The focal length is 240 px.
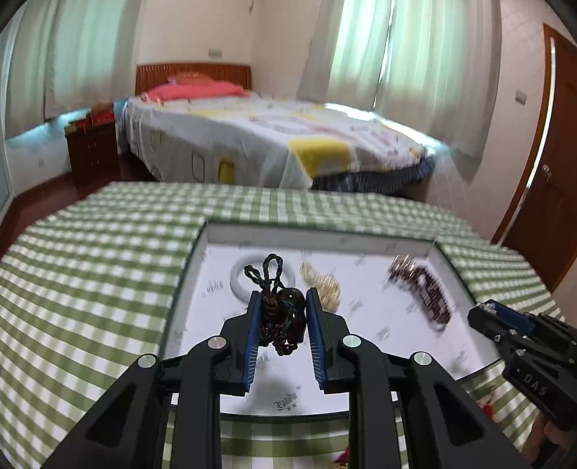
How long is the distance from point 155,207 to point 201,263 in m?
0.163

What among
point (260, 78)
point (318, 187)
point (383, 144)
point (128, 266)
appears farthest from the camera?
point (260, 78)

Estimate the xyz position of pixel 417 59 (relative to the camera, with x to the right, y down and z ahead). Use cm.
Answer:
(92.2, -125.1, 112.6)

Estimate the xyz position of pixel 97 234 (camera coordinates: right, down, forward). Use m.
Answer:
(-0.284, -0.002, 0.264)

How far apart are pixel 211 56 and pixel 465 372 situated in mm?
2928

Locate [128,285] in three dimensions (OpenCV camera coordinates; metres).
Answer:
(-0.175, 0.055, 0.210)

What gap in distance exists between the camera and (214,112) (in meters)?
0.788

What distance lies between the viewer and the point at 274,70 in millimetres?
2111

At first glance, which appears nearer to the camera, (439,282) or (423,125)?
(439,282)

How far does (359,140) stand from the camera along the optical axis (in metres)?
0.805

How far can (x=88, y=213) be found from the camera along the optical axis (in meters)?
0.302

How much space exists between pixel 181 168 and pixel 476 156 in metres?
1.763

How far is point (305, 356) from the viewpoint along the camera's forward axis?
0.602 feet

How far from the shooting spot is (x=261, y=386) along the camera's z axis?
155 millimetres

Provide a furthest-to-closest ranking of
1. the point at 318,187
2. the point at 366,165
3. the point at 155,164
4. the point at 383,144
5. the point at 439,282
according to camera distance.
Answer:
the point at 155,164
the point at 383,144
the point at 366,165
the point at 318,187
the point at 439,282

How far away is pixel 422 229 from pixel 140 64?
248.6 centimetres

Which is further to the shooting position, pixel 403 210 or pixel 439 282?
pixel 403 210

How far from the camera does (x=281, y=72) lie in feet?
6.800

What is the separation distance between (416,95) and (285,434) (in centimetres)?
182.9

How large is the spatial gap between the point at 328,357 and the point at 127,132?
2.094m

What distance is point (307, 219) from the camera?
363 millimetres

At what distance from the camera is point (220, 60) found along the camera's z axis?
202.9cm

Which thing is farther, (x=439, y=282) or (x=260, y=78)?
(x=260, y=78)
